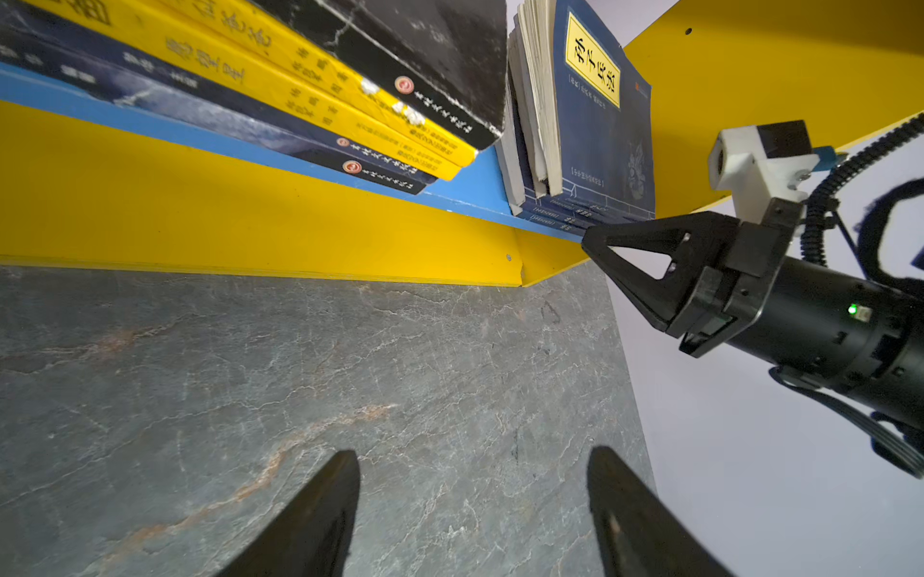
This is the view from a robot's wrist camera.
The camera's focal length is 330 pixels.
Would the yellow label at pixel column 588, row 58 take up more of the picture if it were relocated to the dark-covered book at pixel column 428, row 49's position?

yes

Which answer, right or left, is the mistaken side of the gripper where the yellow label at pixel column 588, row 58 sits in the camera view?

left

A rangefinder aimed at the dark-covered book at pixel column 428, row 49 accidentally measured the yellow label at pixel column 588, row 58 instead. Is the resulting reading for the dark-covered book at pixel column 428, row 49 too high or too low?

too high

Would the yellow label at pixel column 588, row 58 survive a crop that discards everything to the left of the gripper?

yes

